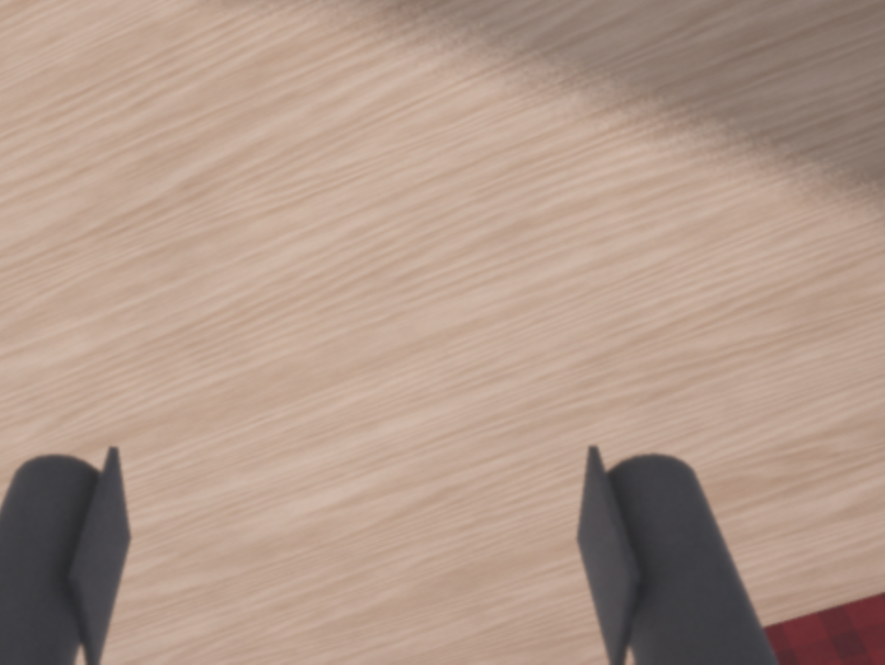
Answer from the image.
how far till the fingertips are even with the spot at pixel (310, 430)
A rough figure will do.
11 in

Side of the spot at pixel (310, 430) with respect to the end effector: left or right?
left

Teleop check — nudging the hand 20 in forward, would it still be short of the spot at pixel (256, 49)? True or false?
false

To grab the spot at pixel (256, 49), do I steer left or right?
left

